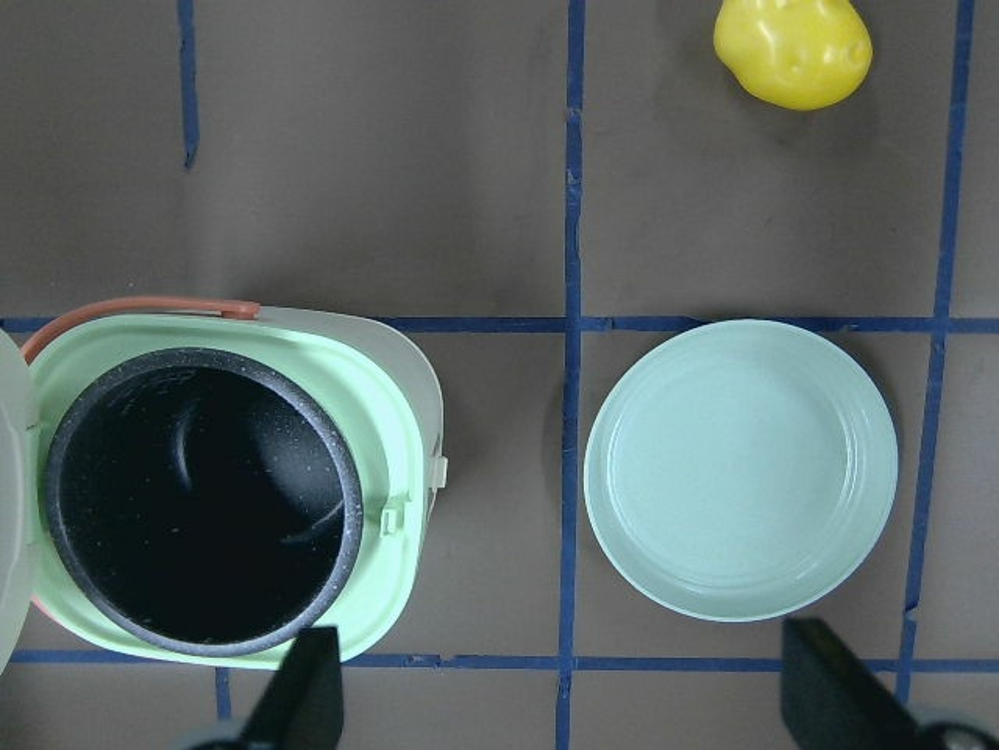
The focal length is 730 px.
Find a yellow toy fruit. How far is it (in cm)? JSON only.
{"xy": [790, 49], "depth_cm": 40.8}
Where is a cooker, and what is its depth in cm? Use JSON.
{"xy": [389, 469], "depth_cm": 31.2}
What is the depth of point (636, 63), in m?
0.455
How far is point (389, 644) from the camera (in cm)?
51.6
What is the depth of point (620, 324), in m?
0.479
